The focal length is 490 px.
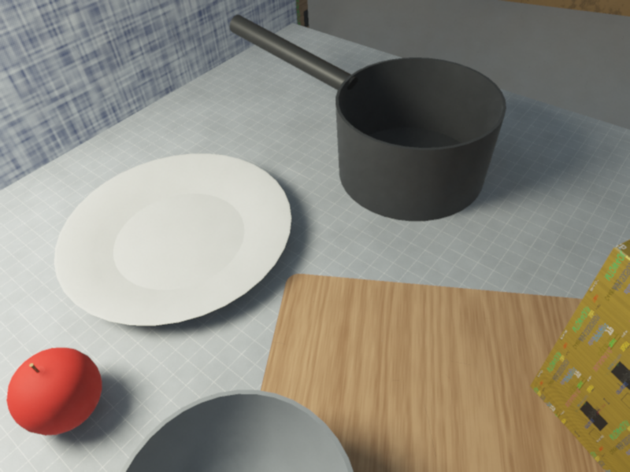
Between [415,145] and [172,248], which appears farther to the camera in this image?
[415,145]

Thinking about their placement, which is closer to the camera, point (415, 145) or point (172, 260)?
point (172, 260)

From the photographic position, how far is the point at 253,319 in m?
0.440

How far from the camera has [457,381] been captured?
391mm

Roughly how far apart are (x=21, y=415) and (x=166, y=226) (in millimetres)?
228

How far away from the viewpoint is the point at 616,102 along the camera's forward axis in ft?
6.194

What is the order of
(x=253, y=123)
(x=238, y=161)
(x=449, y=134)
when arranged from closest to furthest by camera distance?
(x=238, y=161) < (x=449, y=134) < (x=253, y=123)

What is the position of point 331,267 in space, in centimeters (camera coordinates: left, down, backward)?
(-1.6, 3.1, -47.6)

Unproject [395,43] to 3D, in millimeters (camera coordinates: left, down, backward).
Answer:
(-379, -903, -2298)

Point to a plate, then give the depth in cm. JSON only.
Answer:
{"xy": [172, 239], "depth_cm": 50.7}

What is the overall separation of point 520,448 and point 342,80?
1.275 feet

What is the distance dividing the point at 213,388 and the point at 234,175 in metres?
0.249

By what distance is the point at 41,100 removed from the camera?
0.571 m

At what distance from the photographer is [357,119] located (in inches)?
22.84

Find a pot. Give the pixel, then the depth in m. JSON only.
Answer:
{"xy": [404, 118], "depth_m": 0.609}

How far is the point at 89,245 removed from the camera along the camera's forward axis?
1.630 ft

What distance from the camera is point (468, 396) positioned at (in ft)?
1.254

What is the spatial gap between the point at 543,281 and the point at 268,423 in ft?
0.926

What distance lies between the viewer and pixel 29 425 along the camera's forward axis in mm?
344
